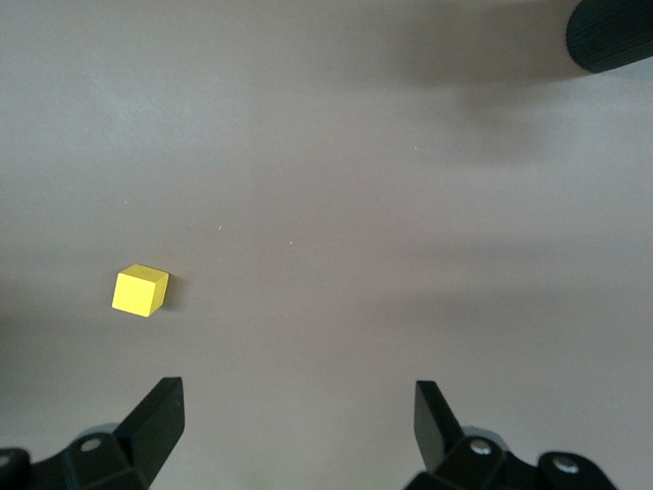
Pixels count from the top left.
Measured from the fingertips, the block is 41 cm away.
